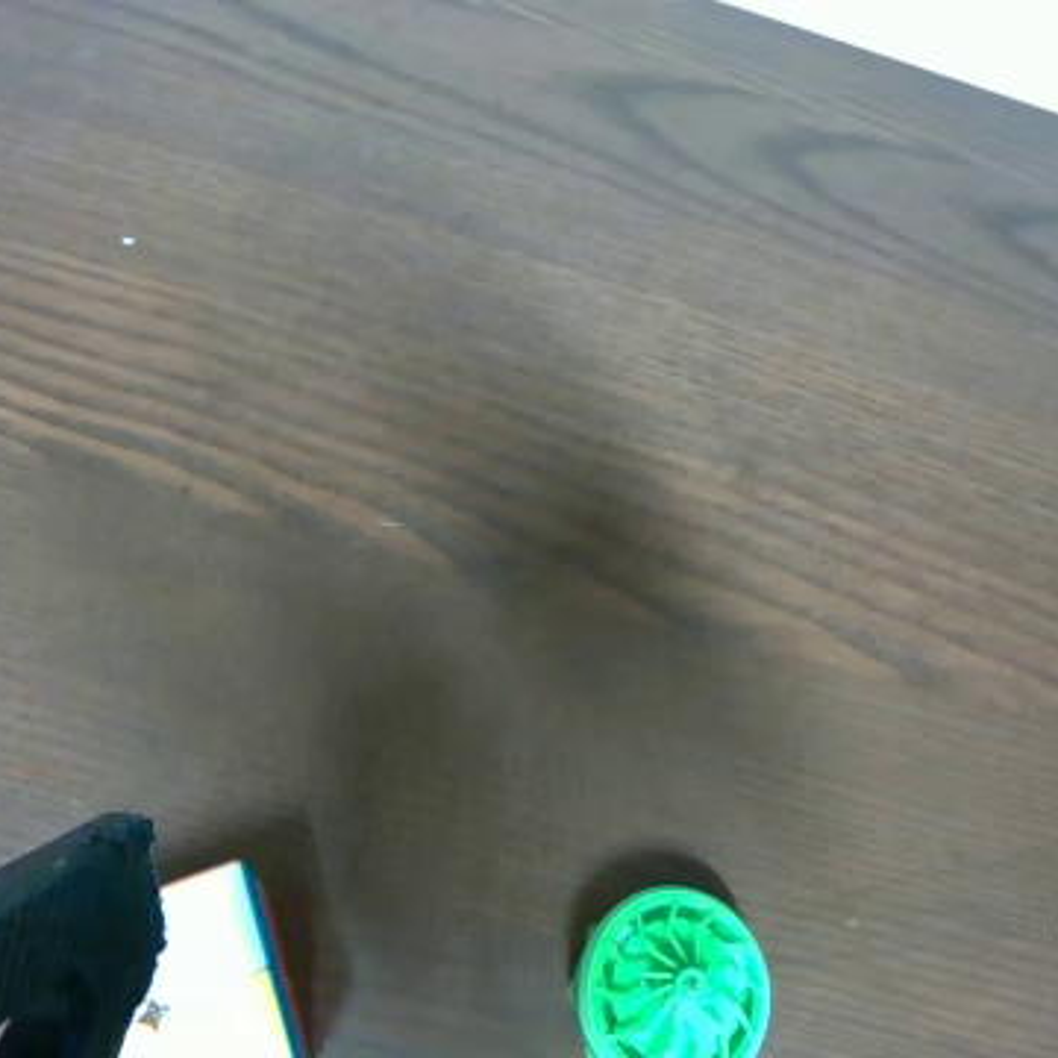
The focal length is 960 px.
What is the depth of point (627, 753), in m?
0.303
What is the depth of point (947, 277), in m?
0.434
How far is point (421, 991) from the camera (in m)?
0.260
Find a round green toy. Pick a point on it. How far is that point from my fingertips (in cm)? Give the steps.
Where the fingertips would meet: at (592, 868), depth ≈ 9.5 cm
Round green toy: at (674, 974), depth ≈ 25.1 cm
Forward = object depth - fingertip depth = 25.1 - 9.5 = 15.6 cm
Right of the fingertips ≈ 2.0 cm
Down from the fingertips ≈ 8.3 cm
Total distance = √(forward² + right² + down²) = √(15.6² + 2.0² + 8.3²) = 17.8 cm
